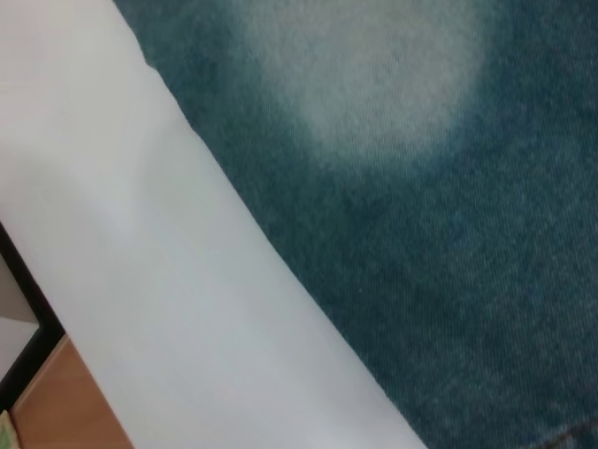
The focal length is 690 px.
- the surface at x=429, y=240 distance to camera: 23.9 cm
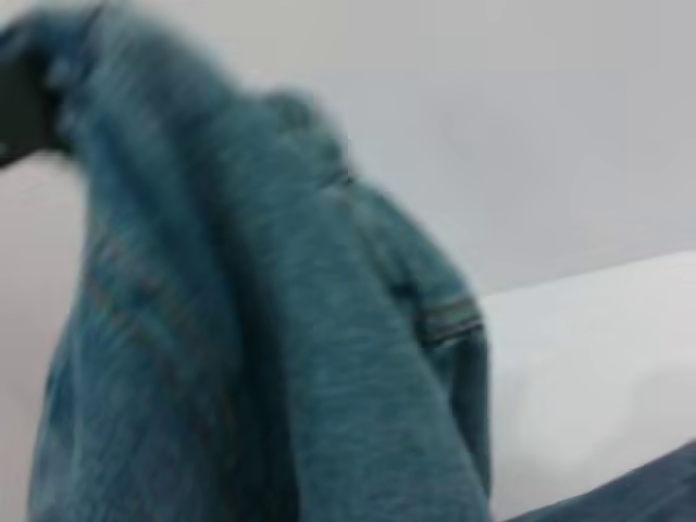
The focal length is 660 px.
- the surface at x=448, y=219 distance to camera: 49.3 cm
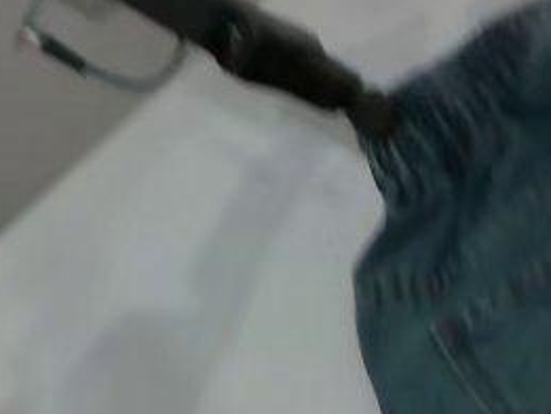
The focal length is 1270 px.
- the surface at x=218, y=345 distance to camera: 63.2 cm
